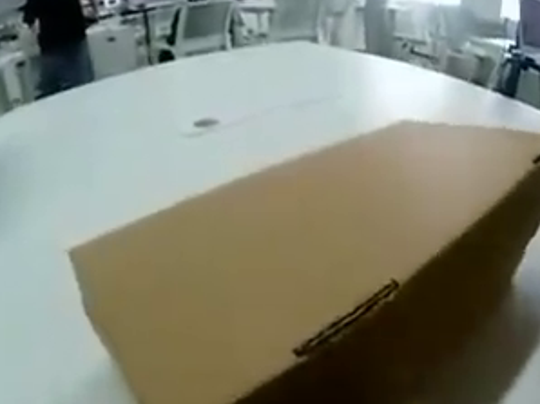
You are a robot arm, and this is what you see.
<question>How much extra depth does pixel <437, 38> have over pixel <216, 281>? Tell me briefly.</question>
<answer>Roughly 396.9 centimeters.</answer>
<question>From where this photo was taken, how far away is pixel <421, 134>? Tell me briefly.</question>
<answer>Around 23.7 centimeters.</answer>
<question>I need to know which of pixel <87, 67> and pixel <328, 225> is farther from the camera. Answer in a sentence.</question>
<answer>Pixel <87, 67> is further.</answer>
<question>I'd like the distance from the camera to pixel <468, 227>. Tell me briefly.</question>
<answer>Close to 13.1 centimeters.</answer>
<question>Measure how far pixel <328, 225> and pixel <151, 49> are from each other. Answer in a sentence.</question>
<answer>It's about 307.4 centimeters.</answer>
